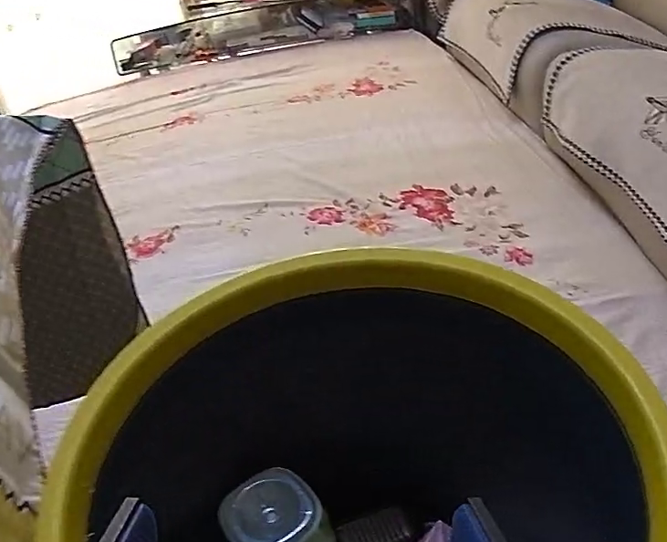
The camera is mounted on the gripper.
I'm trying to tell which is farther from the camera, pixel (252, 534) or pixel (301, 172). pixel (301, 172)
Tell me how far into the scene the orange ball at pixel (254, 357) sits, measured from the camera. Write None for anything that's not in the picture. None
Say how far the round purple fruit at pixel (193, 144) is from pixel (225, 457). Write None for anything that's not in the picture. None
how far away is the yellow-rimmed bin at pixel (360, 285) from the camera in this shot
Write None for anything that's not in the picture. 25.7 cm
